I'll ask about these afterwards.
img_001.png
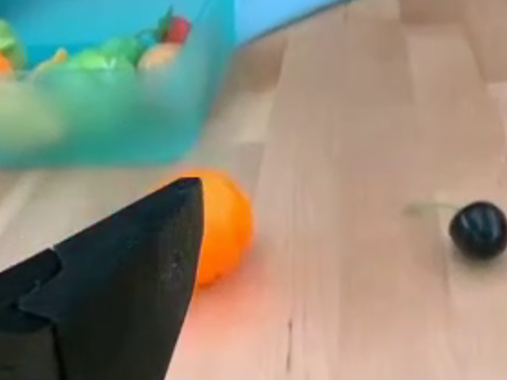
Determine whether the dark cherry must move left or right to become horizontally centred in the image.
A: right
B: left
B

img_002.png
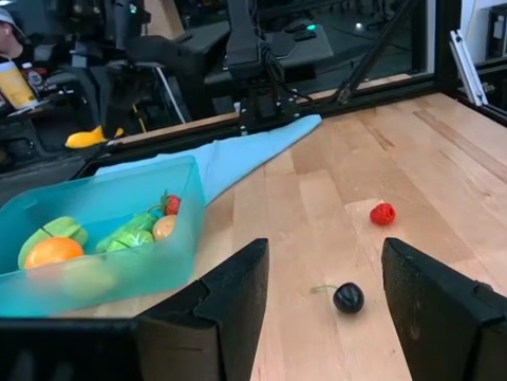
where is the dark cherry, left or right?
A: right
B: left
A

